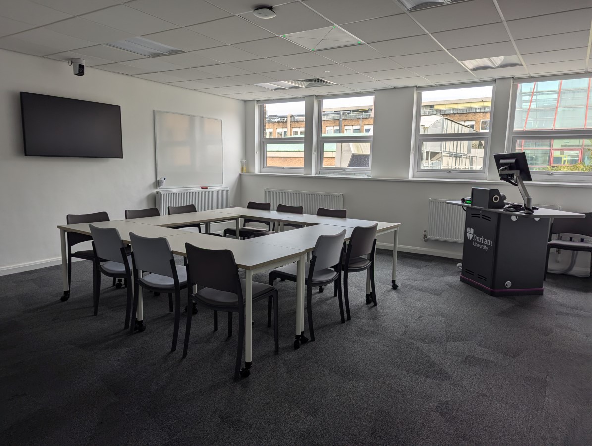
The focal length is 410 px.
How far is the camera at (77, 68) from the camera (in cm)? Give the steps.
Opposite edges: (77, 58), (77, 76)
Actual size ≈ 21.2 cm
Apparent size = 76 − 58 = 18 px
Distance from the camera = focal length × actual size ÷ apparent size = 410 × 21.2 ÷ 18 = 482.9 cm
